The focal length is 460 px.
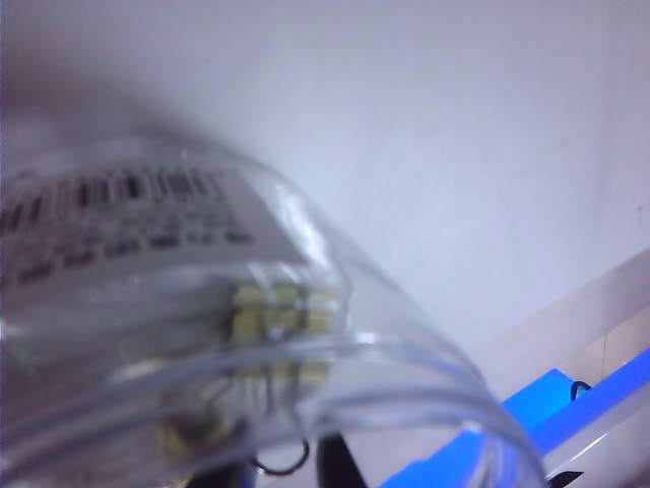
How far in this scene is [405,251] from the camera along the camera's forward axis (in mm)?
124

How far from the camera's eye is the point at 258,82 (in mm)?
86

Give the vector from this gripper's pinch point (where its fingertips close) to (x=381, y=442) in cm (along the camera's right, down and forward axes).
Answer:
(3.6, 7.5, 16.9)

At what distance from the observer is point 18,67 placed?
0.229 feet

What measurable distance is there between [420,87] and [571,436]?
1.239 ft

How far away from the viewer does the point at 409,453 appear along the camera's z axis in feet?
0.94

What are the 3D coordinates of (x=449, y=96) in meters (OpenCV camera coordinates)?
(0.027, -0.034, 0.106)

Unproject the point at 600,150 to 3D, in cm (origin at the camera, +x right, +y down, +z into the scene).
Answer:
(8.0, -2.8, 13.9)

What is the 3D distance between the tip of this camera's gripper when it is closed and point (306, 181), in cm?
5.2

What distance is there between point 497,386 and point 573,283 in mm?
151

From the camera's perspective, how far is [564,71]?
0.12m

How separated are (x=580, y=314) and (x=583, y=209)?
17.7 centimetres

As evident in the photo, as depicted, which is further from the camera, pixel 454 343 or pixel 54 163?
pixel 454 343

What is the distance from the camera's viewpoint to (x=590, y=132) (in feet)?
0.44

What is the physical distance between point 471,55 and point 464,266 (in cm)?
6.0

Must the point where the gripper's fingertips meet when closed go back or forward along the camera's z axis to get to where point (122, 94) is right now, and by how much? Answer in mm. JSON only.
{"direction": "back", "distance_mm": 17}

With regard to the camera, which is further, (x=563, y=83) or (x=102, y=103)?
(x=563, y=83)

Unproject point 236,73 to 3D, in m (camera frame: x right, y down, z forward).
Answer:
(-0.018, -0.031, 0.084)

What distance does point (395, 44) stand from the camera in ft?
0.31

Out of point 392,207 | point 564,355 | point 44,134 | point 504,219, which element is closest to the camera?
point 44,134

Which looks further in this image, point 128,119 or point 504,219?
point 504,219

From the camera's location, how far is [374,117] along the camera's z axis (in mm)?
100

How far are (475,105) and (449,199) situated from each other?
0.080ft

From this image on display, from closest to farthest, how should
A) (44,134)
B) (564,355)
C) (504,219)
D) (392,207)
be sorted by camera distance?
(44,134) → (392,207) → (504,219) → (564,355)

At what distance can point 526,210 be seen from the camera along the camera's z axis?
0.14 m

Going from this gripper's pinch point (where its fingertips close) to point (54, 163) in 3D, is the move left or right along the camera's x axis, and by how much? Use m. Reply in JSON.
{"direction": "left", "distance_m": 0.037}

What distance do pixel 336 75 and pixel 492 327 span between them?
0.11 metres
